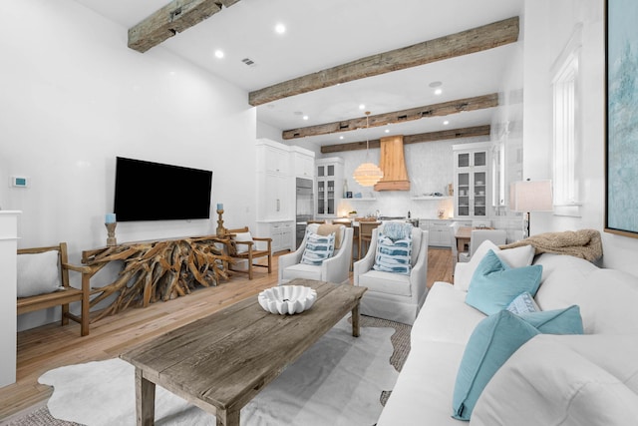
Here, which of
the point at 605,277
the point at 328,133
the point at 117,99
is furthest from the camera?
the point at 328,133

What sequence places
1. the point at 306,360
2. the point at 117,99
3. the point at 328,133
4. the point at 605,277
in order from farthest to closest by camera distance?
the point at 328,133 → the point at 117,99 → the point at 306,360 → the point at 605,277

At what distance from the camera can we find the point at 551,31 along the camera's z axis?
2.64 m

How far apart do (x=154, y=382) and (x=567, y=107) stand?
11.1 feet

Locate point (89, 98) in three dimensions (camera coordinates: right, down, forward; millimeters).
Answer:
(-2403, -1199, 3074)

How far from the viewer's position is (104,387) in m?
1.75

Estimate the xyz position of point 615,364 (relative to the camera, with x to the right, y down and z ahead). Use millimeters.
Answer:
(594, 303, 589)

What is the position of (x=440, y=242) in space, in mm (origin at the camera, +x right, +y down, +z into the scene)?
(2995, 739, 7270)

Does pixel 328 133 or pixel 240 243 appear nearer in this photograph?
pixel 240 243

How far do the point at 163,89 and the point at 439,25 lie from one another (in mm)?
3424

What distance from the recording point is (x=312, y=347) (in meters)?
2.23

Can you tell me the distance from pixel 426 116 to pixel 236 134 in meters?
3.61

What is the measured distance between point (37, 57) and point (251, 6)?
205 centimetres

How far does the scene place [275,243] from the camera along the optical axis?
610 centimetres

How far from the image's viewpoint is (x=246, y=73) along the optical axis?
4.49 metres

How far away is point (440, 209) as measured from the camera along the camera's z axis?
25.1 ft

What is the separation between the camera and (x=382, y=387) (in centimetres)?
175

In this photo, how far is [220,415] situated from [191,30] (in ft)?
12.9

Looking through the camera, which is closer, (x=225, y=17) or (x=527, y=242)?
(x=527, y=242)

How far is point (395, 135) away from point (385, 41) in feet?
14.4

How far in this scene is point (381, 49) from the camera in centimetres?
378

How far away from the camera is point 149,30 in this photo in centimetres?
318

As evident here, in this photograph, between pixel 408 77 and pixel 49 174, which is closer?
pixel 49 174
